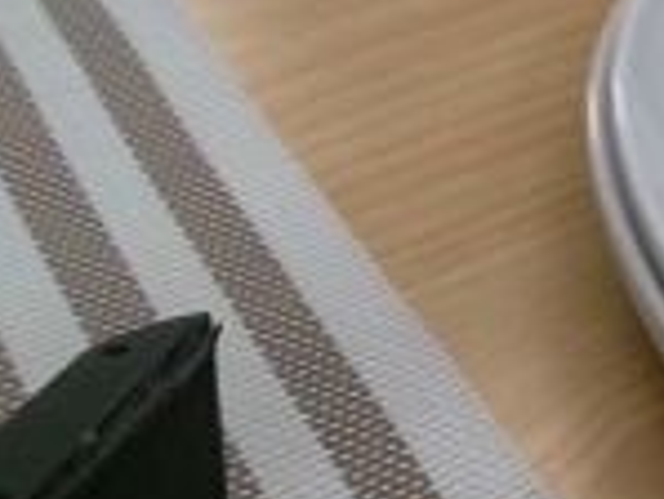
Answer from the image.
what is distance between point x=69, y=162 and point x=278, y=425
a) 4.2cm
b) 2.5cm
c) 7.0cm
c
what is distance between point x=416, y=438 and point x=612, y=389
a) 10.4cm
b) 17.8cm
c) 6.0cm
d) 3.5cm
d
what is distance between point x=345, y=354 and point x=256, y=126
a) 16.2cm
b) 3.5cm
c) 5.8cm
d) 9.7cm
c
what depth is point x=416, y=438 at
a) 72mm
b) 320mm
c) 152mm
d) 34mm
c
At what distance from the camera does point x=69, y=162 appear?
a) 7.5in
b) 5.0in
a
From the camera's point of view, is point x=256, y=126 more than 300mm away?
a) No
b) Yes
a
